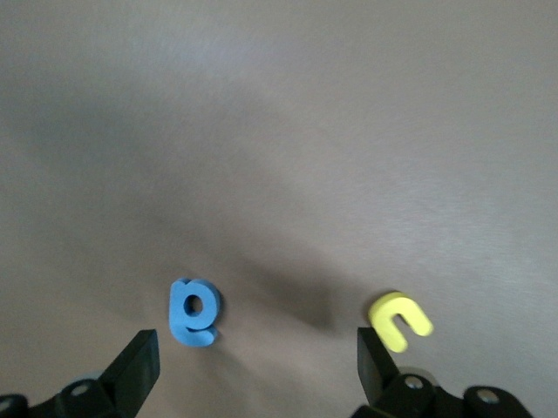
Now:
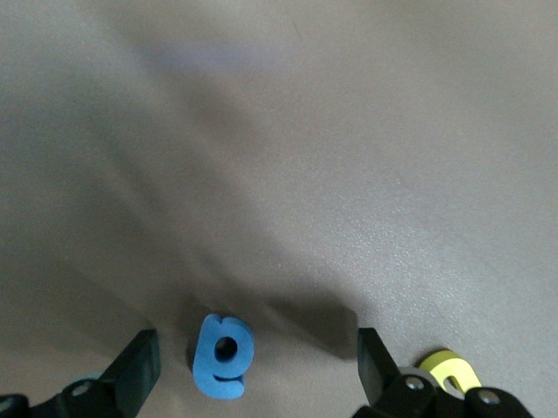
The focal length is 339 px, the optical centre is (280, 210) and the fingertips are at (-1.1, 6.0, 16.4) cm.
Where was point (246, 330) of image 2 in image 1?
[208, 288]
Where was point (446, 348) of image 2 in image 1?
[394, 290]
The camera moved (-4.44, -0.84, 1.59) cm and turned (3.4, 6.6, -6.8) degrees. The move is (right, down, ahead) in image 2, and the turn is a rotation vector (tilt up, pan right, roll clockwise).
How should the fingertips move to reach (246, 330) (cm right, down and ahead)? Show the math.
Match in image 1: (208, 288)
Lens distortion: small
Corrected for the turn = (208, 288) rotated by (-3.4, -6.6, 6.8) degrees = (154, 301)
Shift in x = 154 − 246 = -92 px
Pixels from centre = 154 − 280 = -126 px
Depth = (focal length × move right − pixels from centre × move ahead) / shift = (339 × (-4.44) − (-126) × 1.59) / (-92) = (-1505.16 − (-200.34)) / (-92) = -1304.82 / (-92) = 14.2 cm
Right of the camera = (x − centre x) × depth / focal length = (246 − 280) × 14.2 / 339 = -1.4 cm
Down from the camera = (y − centre y) × depth / focal length = (330 − 210) × 14.2 / 339 = 5.0 cm
From the fingertips = (right, down, depth) − fingertips = (-1.4, 5.0, 14.2) − (-1.1, 6.0, 16.4) = (-0.3, -1.0, -2.2) cm
Is that point where the fingertips would close? maybe
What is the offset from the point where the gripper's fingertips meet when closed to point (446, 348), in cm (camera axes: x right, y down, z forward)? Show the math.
Match in image 1: (394, 290)
Lens distortion: small
Corrected for the turn = (394, 290) rotated by (-3.4, -6.6, 6.8) degrees = (342, 319)
Shift in x = 342 − 446 = -104 px
Pixels from centre = 342 − 280 = 62 px
Depth = (focal length × move right − pixels from centre × move ahead) / shift = (339 × (-4.44) − 62 × 1.59) / (-104) = (-1505.16 − 98.58) / (-104) = -1603.74 / (-104) = 15.4 cm
Right of the camera = (x − centre x) × depth / focal length = (446 − 280) × 15.4 / 339 = 7.5 cm
Down from the camera = (y − centre y) × depth / focal length = (348 − 210) × 15.4 / 339 = 6.3 cm
From the fingertips = (right, down, depth) − fingertips = (7.5, 6.3, 15.4) − (-1.1, 6.0, 16.4) = (8.6, 0.3, -1.0) cm
Is that point where the fingertips would close? no
